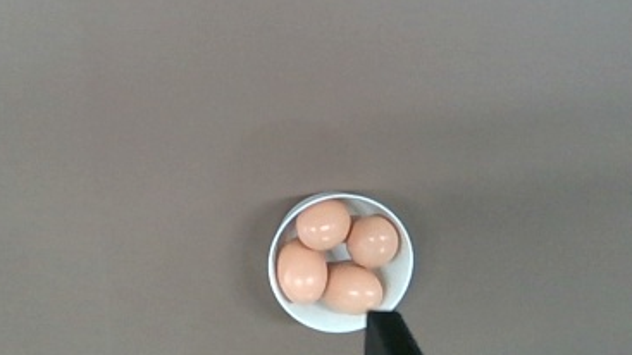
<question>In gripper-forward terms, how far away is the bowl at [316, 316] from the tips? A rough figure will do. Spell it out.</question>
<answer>Thirty-seven centimetres</answer>
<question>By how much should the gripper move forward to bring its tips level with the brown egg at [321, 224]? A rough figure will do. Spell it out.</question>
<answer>Thirty-six centimetres</answer>
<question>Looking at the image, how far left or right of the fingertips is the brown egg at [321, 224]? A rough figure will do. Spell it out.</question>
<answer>Right by ten centimetres</answer>
